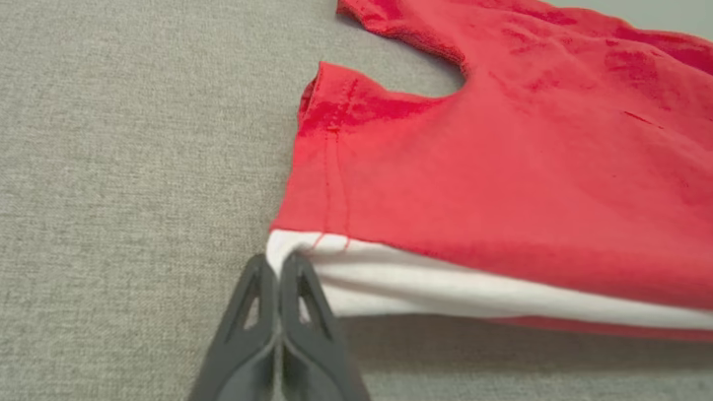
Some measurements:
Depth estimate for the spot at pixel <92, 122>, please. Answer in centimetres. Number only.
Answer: 17.4
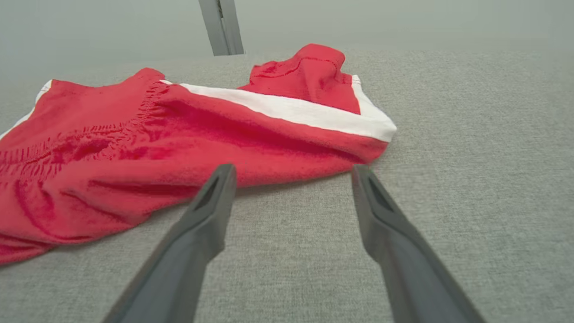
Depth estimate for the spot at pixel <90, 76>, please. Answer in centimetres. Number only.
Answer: 38.9
